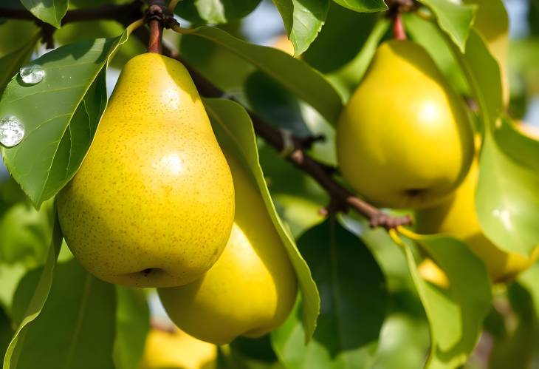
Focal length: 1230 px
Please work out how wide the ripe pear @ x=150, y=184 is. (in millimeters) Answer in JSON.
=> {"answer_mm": 59}
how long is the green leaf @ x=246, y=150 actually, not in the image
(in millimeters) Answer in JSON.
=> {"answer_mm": 103}
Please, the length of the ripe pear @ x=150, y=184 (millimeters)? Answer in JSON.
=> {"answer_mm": 85}
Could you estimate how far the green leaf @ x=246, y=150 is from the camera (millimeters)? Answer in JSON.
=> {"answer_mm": 505}
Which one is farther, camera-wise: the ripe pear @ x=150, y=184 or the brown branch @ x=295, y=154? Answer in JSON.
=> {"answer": "brown branch"}
